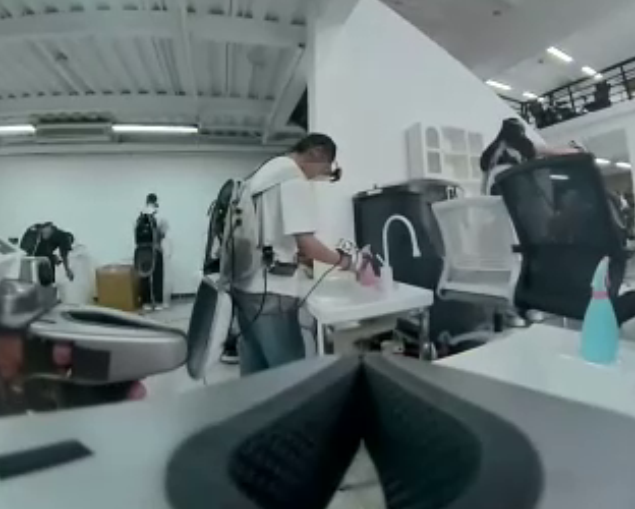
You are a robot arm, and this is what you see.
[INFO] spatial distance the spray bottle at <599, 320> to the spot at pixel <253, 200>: 117.4cm
